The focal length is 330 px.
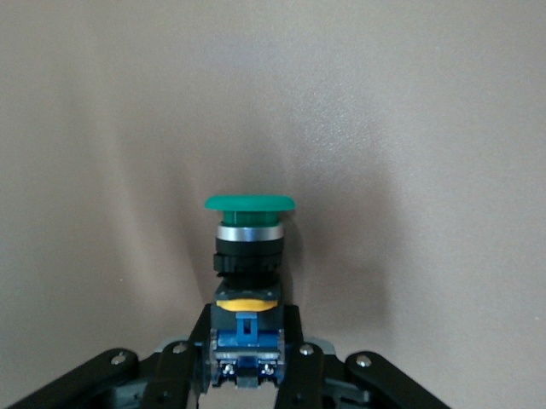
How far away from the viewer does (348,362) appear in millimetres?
109

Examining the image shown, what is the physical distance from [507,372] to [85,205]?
22.2 centimetres

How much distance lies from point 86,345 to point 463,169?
0.211m

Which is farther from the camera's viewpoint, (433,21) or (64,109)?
(64,109)

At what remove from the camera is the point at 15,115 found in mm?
171

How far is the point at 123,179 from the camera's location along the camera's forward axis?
6.57 inches

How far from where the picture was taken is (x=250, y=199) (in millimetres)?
130

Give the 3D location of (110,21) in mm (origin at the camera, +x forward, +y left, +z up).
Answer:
(161, 81, 91)

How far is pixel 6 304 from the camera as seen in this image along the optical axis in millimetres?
181

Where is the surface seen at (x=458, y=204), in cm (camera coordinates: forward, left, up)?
(14.9, -8.3, 0.0)

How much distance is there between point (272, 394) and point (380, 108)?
150mm

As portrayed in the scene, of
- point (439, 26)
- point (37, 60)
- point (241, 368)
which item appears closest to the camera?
point (241, 368)

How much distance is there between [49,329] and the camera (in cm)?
18.0

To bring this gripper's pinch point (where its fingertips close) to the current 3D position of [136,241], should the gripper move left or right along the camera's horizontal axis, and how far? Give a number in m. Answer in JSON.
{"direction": "left", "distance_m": 0.060}

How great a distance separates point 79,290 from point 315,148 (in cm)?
14.4

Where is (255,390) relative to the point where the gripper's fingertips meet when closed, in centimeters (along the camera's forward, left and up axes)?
(0.4, -0.1, -3.5)

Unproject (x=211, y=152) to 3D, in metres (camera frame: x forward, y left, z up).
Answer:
(0.160, 0.031, 0.026)

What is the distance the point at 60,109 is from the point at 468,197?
0.204 meters

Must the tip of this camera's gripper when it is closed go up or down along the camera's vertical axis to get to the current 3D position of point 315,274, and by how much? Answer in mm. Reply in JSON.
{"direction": "up", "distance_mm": 26}

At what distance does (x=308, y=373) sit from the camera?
4.00 inches

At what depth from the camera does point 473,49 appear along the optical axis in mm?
143

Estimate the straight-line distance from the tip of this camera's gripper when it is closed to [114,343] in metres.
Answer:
0.078

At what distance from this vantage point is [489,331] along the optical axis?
15.3cm

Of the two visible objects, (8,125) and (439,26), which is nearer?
(439,26)

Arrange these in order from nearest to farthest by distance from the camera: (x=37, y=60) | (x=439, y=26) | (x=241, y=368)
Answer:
(x=241, y=368), (x=439, y=26), (x=37, y=60)

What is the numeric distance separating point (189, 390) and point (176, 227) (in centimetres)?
8.7

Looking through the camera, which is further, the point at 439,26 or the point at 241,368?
the point at 439,26
